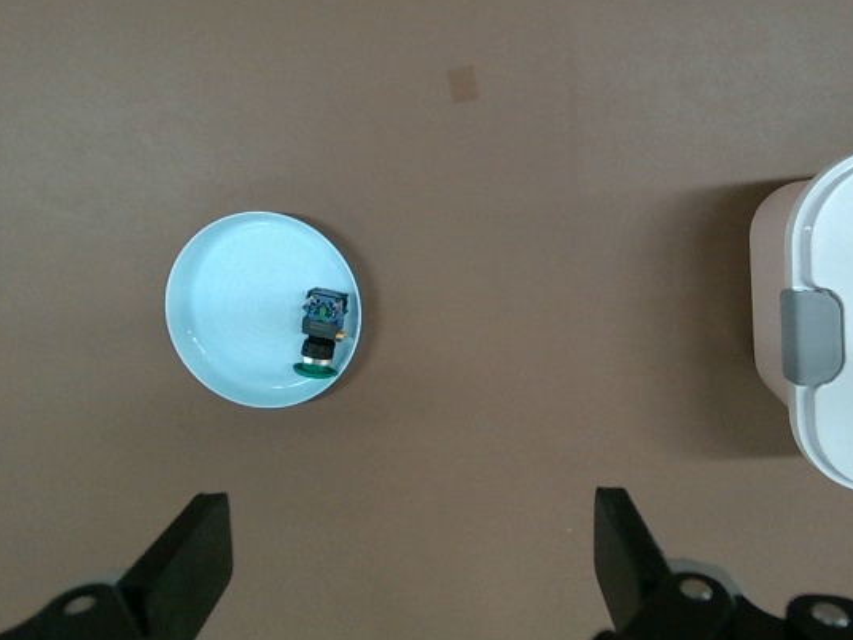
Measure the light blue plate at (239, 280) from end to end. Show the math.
Real span ≈ 18.3 cm
Edges: (263, 212), (263, 406)
Span in pixels = 406 − 212 = 194 px
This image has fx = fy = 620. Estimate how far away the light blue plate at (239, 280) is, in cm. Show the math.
Depth = focal length × real span / span in pixels = 620 × 18.3 / 194 = 58.5 cm
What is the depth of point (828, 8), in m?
0.521
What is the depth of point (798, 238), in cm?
40.5
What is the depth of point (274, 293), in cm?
58.0
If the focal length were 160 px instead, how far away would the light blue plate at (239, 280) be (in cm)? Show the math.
Depth = focal length × real span / span in pixels = 160 × 18.3 / 194 = 15.1 cm
